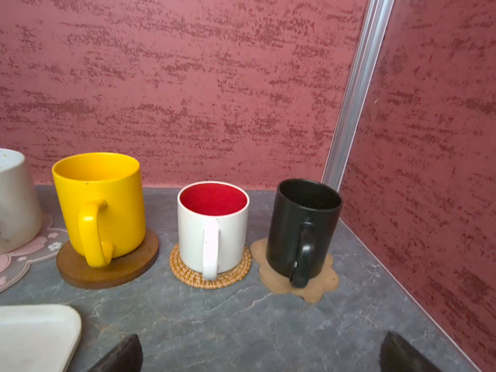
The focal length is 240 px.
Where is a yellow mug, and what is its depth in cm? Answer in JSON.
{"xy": [96, 227], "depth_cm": 22.2}
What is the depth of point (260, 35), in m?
0.429
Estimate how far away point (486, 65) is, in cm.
29.6
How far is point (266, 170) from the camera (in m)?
0.555
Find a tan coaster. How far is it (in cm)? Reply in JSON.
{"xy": [325, 283], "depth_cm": 31.2}
